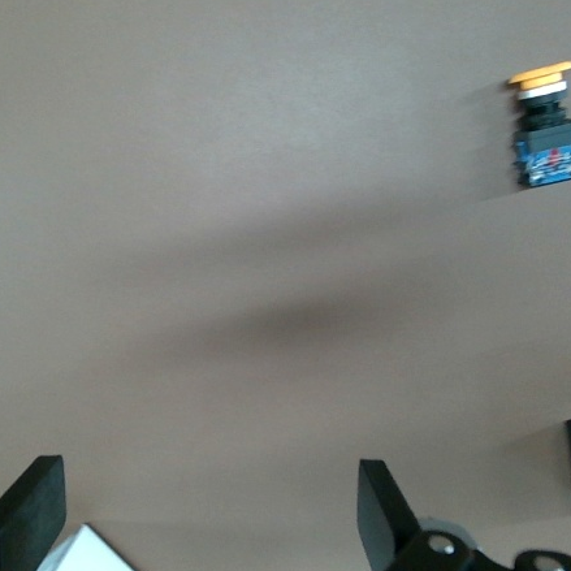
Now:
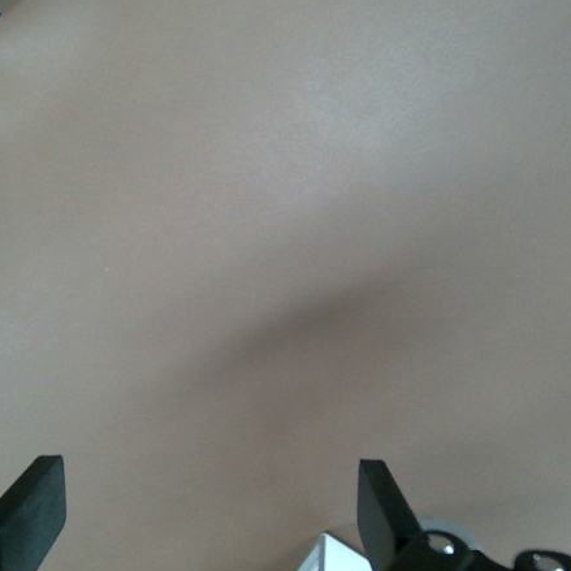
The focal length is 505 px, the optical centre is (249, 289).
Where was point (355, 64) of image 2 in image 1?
[204, 88]
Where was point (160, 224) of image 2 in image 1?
out of view
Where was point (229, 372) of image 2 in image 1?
[21, 351]
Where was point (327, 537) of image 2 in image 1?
[84, 530]
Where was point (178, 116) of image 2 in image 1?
[20, 82]
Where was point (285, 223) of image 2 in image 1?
[104, 222]
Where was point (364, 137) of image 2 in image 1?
[197, 162]
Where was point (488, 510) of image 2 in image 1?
[234, 537]
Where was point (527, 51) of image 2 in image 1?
[363, 129]
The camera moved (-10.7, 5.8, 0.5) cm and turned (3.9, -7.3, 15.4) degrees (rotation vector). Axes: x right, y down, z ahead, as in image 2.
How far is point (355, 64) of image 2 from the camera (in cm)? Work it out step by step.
Match in image 1: (204, 88)
Lens distortion: small
With the camera's turn undone = (204, 88) rotated by (-3.9, 7.3, -15.4) degrees = (222, 138)
Disparity in x = 222 − 355 = -133 px
Pixels from centre = 222 − 249 = -27 px
Depth = (focal length × move right − pixels from centre × move ahead) / disparity = (505 × (-10.7) − (-27) × 0.5) / (-133) = (-5403.5 − (-13.5)) / (-133) = -5390 / (-133) = 40.5 cm
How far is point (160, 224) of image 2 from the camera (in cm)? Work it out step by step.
Match in image 1: out of view, so can't triangulate
Depth ≈ 45.9 cm
